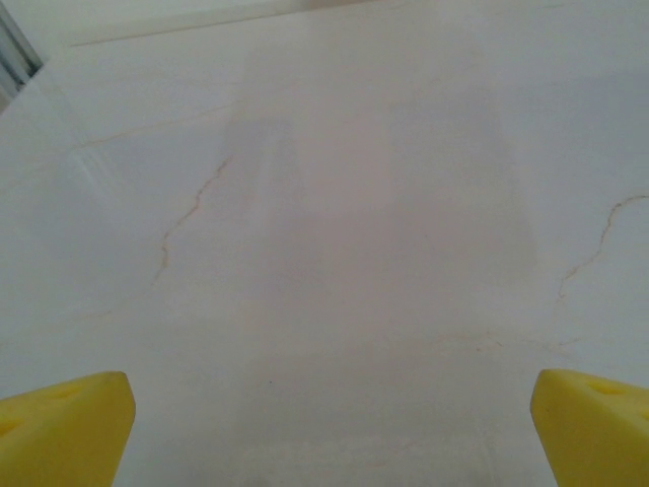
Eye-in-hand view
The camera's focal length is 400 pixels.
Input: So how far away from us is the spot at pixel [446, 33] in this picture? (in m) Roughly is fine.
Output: 0.32
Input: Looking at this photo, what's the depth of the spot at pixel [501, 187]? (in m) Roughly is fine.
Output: 0.20
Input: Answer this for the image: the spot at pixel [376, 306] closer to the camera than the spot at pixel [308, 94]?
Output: Yes.
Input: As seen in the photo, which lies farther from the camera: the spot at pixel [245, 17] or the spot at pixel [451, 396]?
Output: spot at pixel [245, 17]
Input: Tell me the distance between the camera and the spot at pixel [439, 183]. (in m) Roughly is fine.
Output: 0.21
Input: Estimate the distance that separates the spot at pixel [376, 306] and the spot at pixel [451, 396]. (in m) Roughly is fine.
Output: 0.04
